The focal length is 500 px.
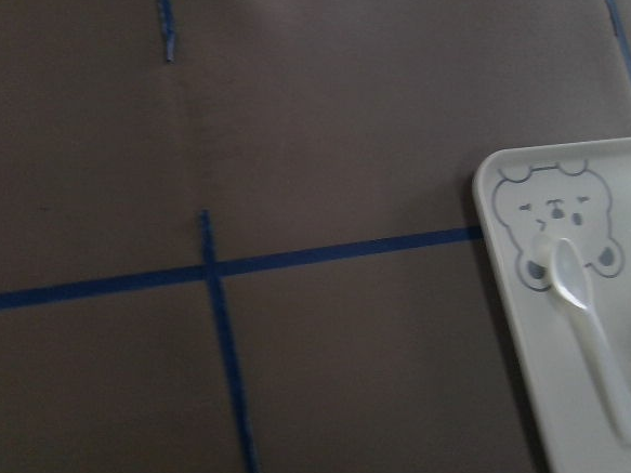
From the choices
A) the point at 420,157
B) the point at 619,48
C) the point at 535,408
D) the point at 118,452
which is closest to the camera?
the point at 118,452

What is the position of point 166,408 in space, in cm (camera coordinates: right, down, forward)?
(-10.3, 11.9, 34.7)

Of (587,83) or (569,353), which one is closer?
(569,353)

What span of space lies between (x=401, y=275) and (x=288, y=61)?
198mm

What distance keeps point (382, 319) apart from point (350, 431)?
82mm

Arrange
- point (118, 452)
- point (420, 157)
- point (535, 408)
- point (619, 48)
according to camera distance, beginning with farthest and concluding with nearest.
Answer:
point (619, 48), point (420, 157), point (535, 408), point (118, 452)

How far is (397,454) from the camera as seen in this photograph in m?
0.354

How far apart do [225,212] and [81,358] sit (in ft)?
0.469

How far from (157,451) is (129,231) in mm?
153

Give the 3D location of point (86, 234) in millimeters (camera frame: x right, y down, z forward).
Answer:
(-160, -2, 347)

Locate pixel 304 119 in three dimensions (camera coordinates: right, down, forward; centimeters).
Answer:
(-0.9, -9.5, 40.8)

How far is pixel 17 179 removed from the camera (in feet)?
1.112

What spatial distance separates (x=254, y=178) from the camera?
0.395m

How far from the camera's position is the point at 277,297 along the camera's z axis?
375mm

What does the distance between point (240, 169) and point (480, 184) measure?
0.621ft

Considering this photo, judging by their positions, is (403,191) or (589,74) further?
(589,74)

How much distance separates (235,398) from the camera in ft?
1.170

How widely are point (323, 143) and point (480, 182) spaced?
0.128m

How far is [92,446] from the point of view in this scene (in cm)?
32.5

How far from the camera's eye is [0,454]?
0.306m

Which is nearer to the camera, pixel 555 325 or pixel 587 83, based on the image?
pixel 555 325

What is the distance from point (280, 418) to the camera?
35.7 centimetres

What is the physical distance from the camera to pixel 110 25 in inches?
14.66
